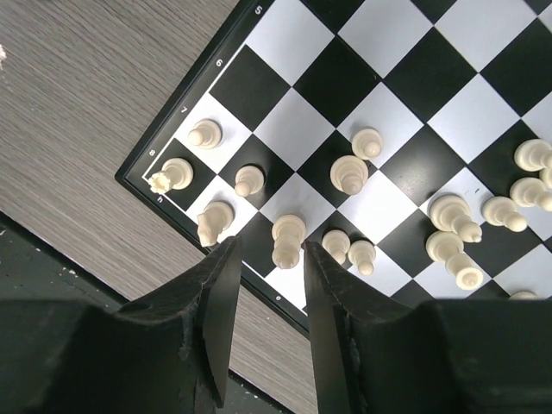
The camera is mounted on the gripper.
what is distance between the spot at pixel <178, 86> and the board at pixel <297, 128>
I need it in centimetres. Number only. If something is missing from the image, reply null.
6.8
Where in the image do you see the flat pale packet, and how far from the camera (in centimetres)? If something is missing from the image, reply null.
null
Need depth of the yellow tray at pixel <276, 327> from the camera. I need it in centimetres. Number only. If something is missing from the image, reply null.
null
